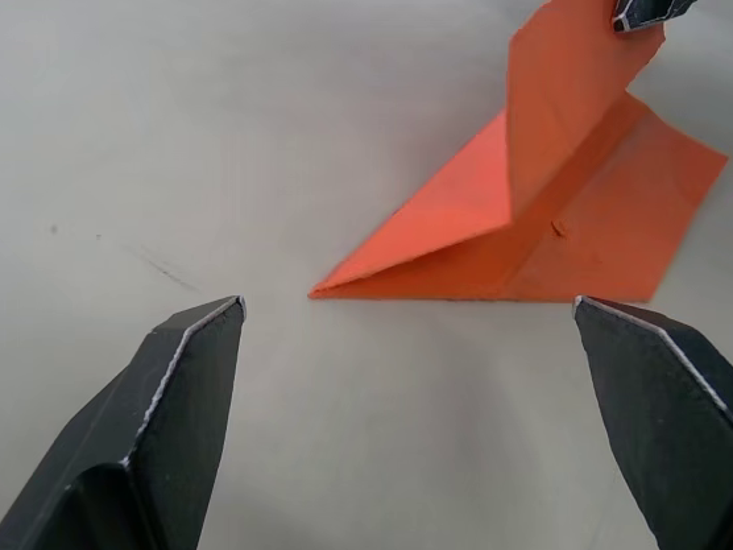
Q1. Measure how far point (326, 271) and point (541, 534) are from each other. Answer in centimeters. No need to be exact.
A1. 9 cm

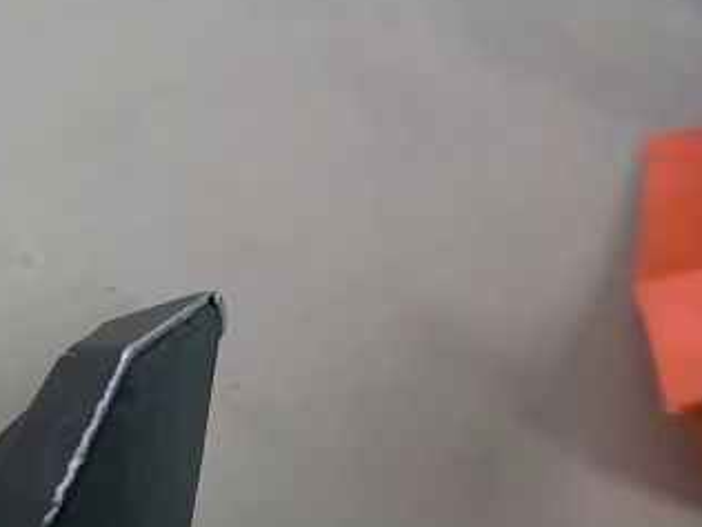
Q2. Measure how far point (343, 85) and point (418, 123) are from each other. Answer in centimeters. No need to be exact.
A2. 2 cm

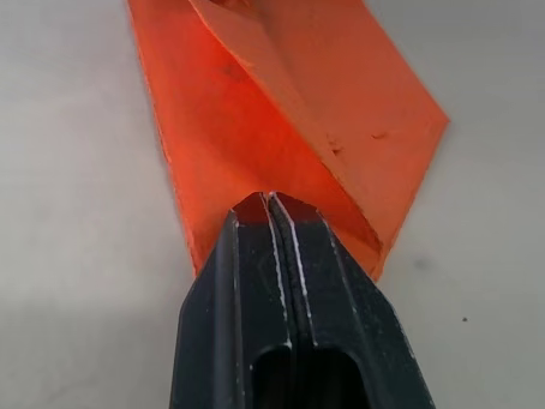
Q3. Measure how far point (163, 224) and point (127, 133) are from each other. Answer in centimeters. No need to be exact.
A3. 3 cm

